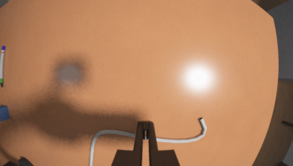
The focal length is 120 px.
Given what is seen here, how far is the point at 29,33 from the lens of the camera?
13.2 centimetres

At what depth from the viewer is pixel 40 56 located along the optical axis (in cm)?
13.7

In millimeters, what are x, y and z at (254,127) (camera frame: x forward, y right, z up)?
(155, 217, -89)

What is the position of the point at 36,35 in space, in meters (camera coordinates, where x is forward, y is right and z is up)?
(0.134, -0.197, 0.085)

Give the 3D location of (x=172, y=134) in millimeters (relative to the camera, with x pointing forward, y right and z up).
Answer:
(149, 35, -70)

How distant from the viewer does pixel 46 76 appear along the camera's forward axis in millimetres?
139

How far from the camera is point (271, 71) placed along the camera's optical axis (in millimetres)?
149

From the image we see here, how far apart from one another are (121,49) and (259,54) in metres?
0.243

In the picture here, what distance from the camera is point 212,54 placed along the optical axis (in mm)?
143

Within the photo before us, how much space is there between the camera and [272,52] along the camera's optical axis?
0.146m

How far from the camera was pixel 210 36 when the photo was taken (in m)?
0.142

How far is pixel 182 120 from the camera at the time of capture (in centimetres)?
14.8

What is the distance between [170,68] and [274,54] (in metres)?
0.262

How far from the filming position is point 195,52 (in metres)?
0.143
